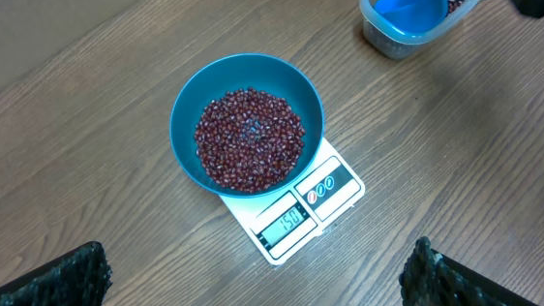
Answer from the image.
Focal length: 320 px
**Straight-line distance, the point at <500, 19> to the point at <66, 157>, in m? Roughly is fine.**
My estimate is 0.68 meters.

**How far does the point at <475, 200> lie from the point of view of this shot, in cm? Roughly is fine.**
Maybe 41 centimeters.

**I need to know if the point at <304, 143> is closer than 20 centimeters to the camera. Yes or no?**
no

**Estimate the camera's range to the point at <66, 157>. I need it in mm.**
Its depth is about 443 millimeters.

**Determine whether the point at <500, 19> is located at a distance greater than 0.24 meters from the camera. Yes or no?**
yes

